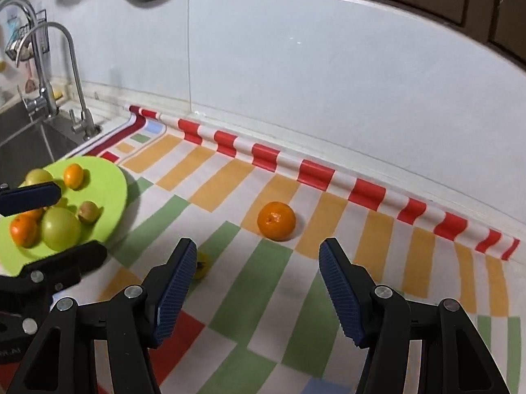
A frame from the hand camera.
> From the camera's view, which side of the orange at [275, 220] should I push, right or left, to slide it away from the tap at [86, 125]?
left
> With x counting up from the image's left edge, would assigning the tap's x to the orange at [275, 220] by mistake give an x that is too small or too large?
too small
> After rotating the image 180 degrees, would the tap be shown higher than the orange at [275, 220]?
no
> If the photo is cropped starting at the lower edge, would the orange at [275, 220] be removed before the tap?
yes
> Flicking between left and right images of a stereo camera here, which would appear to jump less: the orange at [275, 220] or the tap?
the tap
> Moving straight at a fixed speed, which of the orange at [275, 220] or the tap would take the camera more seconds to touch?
the tap
